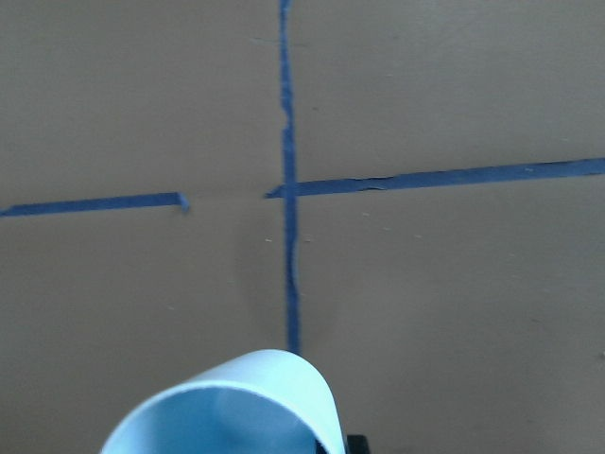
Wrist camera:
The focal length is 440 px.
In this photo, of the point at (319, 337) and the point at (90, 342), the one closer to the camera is the point at (319, 337).
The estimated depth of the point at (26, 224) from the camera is 375 mm.
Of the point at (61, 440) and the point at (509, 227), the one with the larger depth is the point at (61, 440).
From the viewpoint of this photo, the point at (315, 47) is 318 mm away.
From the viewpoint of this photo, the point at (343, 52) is 311 mm away.
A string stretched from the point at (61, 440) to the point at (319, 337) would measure 228 mm.
